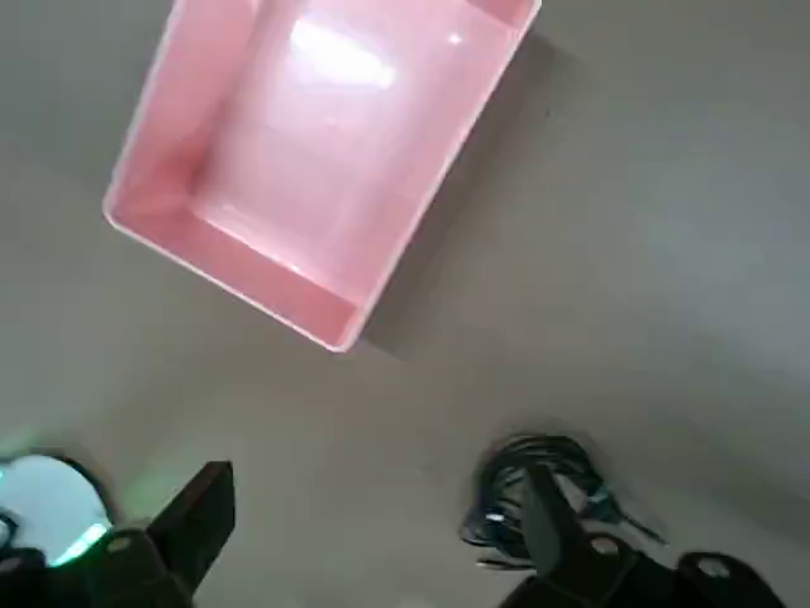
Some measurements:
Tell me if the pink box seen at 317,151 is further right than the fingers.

No.

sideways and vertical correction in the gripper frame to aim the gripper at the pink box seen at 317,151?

3.3 inches left / 6.4 inches up.

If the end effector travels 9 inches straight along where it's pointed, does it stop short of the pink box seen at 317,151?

Yes.

